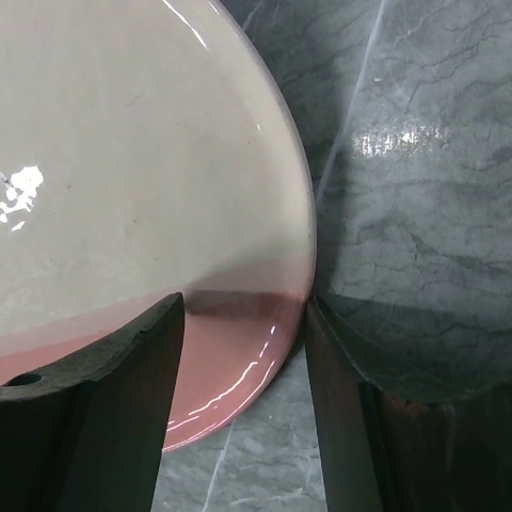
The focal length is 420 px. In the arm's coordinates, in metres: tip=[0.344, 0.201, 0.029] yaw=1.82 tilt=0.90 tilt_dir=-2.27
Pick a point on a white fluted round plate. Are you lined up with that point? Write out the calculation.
White fluted round plate: pixel (110, 165)
Spot straight below the gripper: (241, 305)
Gap right in the image ~ -0.034 m
Gap up in the image ~ 0.049 m
Image right, in the arm's axes = (cos(yaw), sin(yaw)) = (cos(1.82), sin(1.82)) = (-0.247, 0.969)
Image up, in the arm's axes = (-sin(yaw), cos(yaw)) = (-0.969, -0.247)
Move = gap right * image right + gap up * image up = -0.034 * (-0.247, 0.969) + 0.049 * (-0.969, -0.247) = (-0.039, -0.045) m
Goal = tip + move = (0.344, 0.201) + (-0.039, -0.045) = (0.305, 0.156) m
Length of the move = sqrt((-0.039)**2 + (-0.045)**2) = 0.060 m
Lined up (within 0.02 m)? 0.060 >= 0.02, so no
